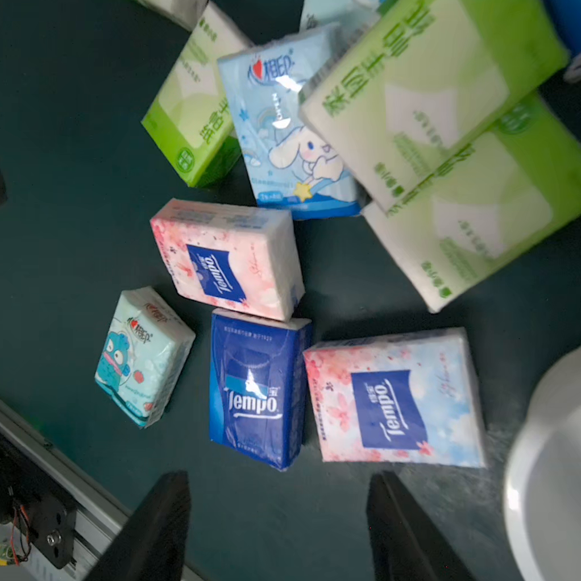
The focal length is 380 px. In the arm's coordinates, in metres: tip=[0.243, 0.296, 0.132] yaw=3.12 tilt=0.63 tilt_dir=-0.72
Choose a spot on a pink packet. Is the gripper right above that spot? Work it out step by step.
Pink packet: pixel (397, 402)
Spot straight below the gripper: (374, 391)
Error right in the image ≈ 0.010 m
Error up in the image ≈ -0.004 m
Image right, in the arm's axes = (cos(yaw), sin(yaw)) = (cos(3.12), sin(3.12)) = (-1.000, 0.022)
Image up, in the arm's axes = (-sin(yaw), cos(yaw)) = (-0.022, -1.000)
Move = error right × image right + error up × image up = 0.010 × (-1.000, 0.022) + (-0.004) × (-0.022, -1.000) = (-0.010, 0.004) m
Target = tip + move = (0.243, 0.296) + (-0.010, 0.004) = (0.233, 0.300) m
Distance to move = √((-0.010)² + 0.004²) = 0.011 m
Lined up (within 0.02 m)? 0.011 < 0.02, so yes
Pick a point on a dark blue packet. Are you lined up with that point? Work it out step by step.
Dark blue packet: pixel (257, 389)
Spot straight below the gripper: (374, 391)
Error right in the image ≈ -0.060 m
Error up in the image ≈ -0.009 m
Image right, in the arm's axes = (cos(yaw), sin(yaw)) = (cos(3.12), sin(3.12)) = (-1.000, 0.022)
Image up, in the arm's axes = (-sin(yaw), cos(yaw)) = (-0.022, -1.000)
Move = error right × image right + error up × image up = -0.060 × (-1.000, 0.022) + (-0.009) × (-0.022, -1.000) = (0.060, 0.008) m
Target = tip + move = (0.243, 0.296) + (0.060, 0.008) = (0.303, 0.304) m
Distance to move = √(0.060² + 0.008²) = 0.061 m
Lined up (within 0.02 m)? 0.061 ≥ 0.02, so no
